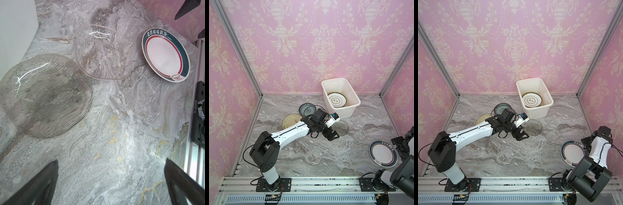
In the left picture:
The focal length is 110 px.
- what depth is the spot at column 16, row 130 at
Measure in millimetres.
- 207 mm
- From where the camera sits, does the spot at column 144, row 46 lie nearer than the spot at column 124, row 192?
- no
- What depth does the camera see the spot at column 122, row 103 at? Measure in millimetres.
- 272 mm
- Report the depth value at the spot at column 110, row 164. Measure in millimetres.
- 228 mm
